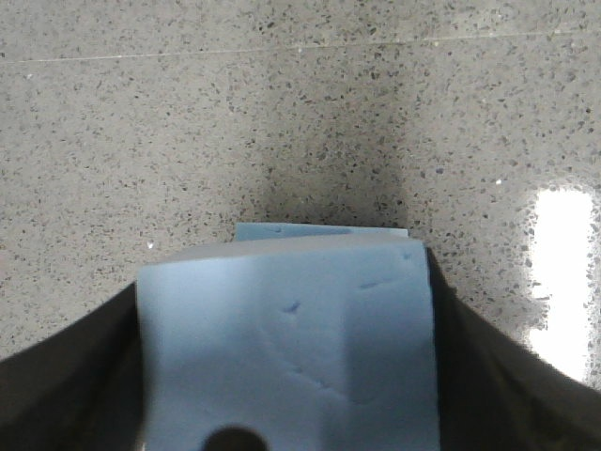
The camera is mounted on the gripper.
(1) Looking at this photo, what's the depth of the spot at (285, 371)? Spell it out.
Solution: Ninety millimetres
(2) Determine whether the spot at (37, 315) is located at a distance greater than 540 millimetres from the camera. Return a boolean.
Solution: False
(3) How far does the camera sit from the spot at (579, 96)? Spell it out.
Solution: One hundred ninety-six millimetres
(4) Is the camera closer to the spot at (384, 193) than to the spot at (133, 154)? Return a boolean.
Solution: True
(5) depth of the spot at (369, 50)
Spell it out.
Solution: Two hundred twenty-six millimetres
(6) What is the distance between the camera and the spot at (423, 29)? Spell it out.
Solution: Two hundred nineteen millimetres
